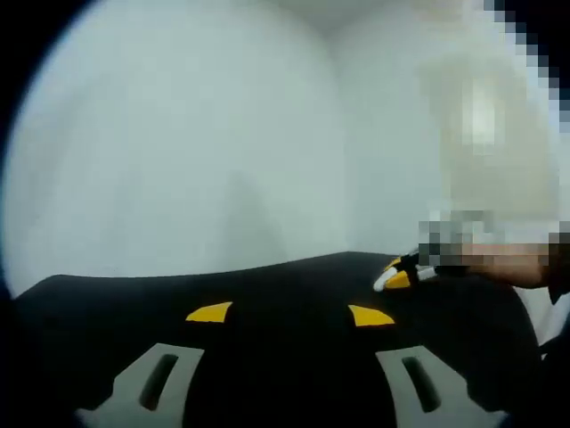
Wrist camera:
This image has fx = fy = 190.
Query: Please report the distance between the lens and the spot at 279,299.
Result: I'd say 31.9 cm.
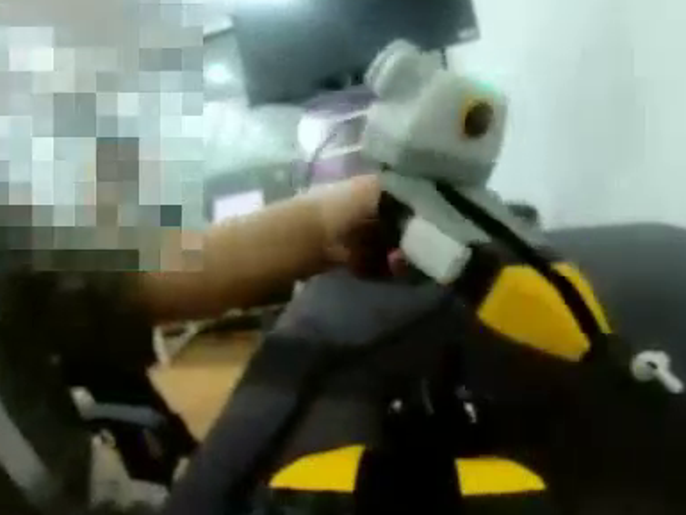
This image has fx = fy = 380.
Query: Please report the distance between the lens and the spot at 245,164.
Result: I'd say 256.7 cm.
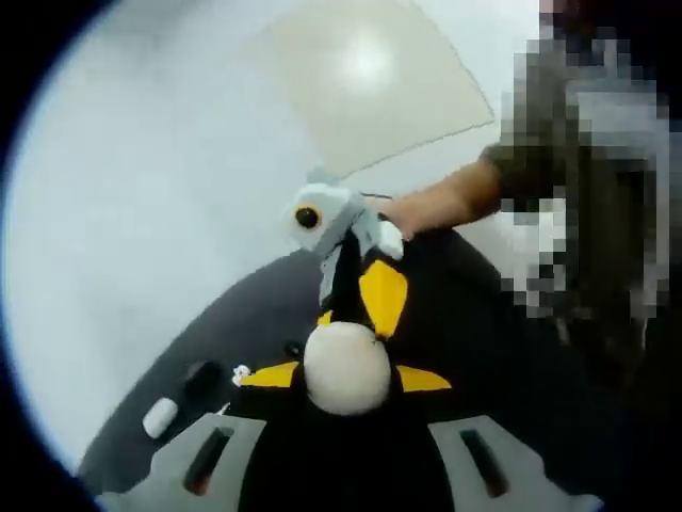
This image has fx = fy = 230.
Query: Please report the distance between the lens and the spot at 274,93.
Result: I'd say 58.7 cm.
